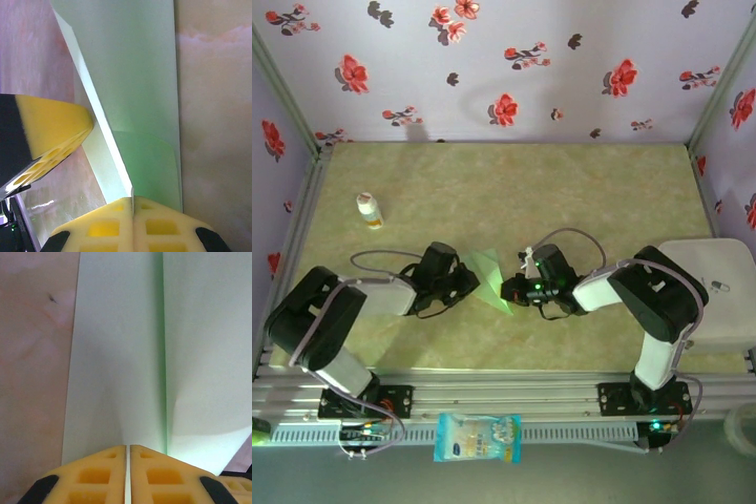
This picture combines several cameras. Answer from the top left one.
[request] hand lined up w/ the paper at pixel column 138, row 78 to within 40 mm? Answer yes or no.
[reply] no
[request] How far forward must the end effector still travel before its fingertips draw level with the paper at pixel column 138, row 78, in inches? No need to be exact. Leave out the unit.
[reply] 1
